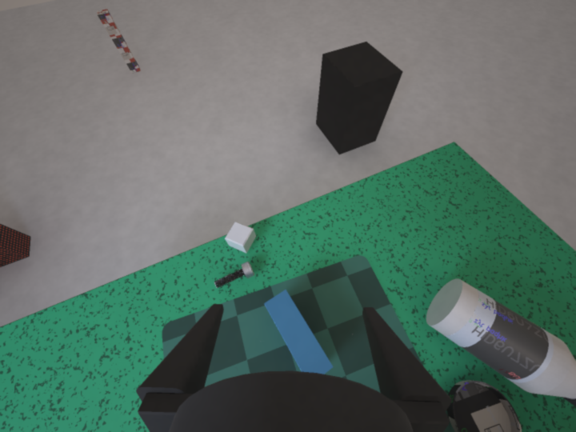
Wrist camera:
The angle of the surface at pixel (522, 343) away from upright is 78°.
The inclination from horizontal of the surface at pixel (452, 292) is 90°.
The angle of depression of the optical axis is 61°.
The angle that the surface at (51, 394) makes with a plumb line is 90°.
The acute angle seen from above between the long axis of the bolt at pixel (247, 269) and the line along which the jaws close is 27°.
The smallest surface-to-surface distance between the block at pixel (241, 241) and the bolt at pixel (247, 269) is 1.5 centimetres.
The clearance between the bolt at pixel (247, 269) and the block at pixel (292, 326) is 4.3 centimetres.
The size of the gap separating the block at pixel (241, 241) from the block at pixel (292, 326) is 7.6 centimetres.
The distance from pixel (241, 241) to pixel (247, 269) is 3.5 centimetres.
